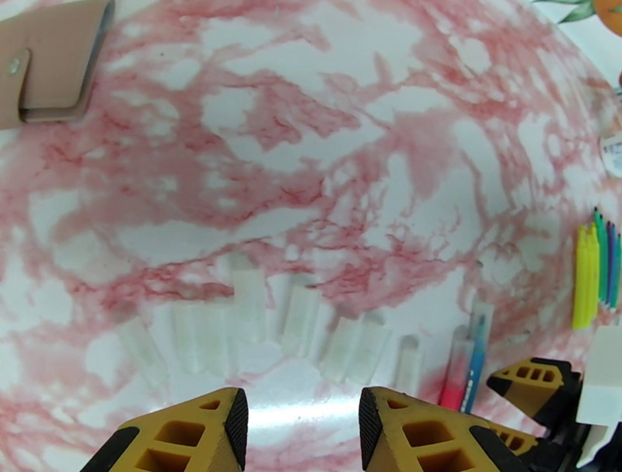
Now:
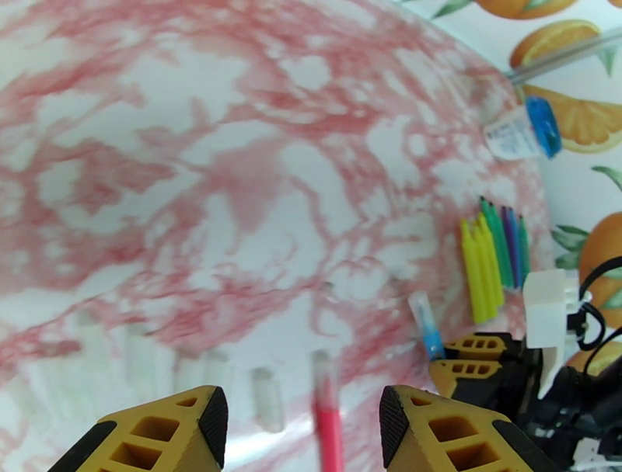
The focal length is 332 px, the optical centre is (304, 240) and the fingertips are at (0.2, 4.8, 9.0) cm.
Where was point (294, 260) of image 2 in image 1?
[456, 233]
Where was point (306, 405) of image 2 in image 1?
[438, 379]
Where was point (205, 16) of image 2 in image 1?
out of view
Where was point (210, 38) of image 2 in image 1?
[386, 0]
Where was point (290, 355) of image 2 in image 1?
[436, 327]
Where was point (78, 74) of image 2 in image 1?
[250, 5]
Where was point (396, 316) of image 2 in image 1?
[521, 306]
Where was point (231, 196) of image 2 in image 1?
[410, 158]
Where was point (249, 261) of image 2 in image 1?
[421, 226]
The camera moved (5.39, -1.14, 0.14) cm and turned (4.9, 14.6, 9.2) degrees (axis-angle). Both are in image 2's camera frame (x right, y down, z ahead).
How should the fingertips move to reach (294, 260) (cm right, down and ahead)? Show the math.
In image 1: (456, 233)
Lens distortion: too large to triangulate
Depth: about 22.3 cm
Right of the camera = (x - centre x) * depth / focal length = (294 - 304) * 22.3 / 332 = -0.7 cm
Down from the camera = (y - centre y) * depth / focal length = (260 - 240) * 22.3 / 332 = 1.3 cm
Offset = (right, down, depth) - fingertips = (-0.7, 1.3, 22.3) - (0.2, 4.8, 9.0) = (-0.9, -3.5, 13.3) cm
If I closed now, would that point be between the fingertips? no
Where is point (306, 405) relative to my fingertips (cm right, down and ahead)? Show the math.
In image 1: (438, 379)
Lens distortion: too large to triangulate
Depth: about 21.2 cm
Right of the camera: about 0.2 cm
Down from the camera: about 11.6 cm
Offset = (right, down, depth) - fingertips = (0.2, 11.6, 21.2) - (0.2, 4.8, 9.0) = (0.0, 6.8, 12.2) cm
If I closed now, would that point be between the fingertips? no
